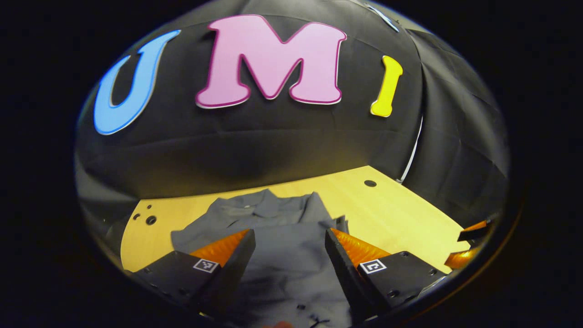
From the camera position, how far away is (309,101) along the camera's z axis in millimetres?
319

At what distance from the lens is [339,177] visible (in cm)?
55.4

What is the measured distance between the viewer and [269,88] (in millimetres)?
267

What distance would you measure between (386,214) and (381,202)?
0.06 metres

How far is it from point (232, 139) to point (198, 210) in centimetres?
28.6

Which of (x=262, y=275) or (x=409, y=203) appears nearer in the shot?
(x=262, y=275)

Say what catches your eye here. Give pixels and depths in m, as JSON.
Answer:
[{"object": "shirt", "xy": [287, 255], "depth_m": 0.247}]

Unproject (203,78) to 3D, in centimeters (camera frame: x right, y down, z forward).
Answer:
(-17.4, -20.1, 19.8)

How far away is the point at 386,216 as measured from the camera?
1.121ft

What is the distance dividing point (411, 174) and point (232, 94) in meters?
0.94

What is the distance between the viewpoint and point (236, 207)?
0.38 meters

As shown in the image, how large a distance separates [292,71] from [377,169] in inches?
26.05

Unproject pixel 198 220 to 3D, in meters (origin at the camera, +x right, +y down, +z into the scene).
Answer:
(-0.268, 0.174, 0.332)

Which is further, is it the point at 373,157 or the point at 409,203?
the point at 373,157

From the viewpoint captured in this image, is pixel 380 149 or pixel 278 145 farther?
pixel 380 149

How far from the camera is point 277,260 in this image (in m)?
0.24

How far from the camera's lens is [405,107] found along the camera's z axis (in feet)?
1.47

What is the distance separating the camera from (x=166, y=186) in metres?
0.33
